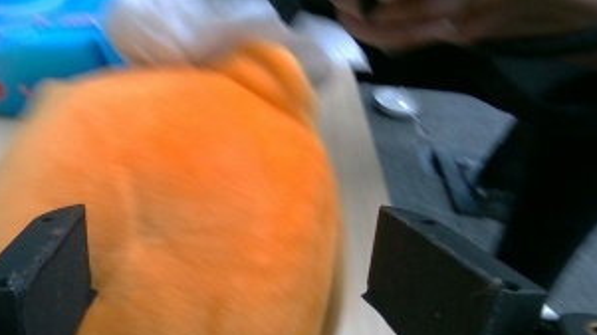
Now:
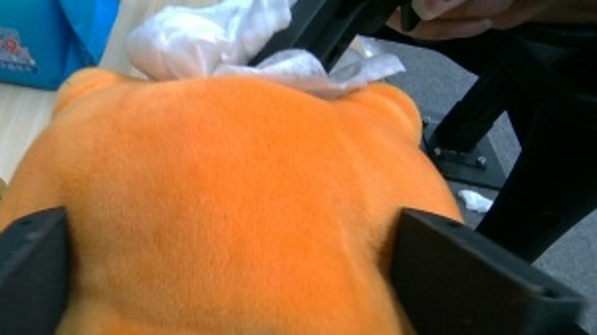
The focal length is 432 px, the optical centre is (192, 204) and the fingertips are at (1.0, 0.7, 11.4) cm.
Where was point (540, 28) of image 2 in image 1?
[503, 42]
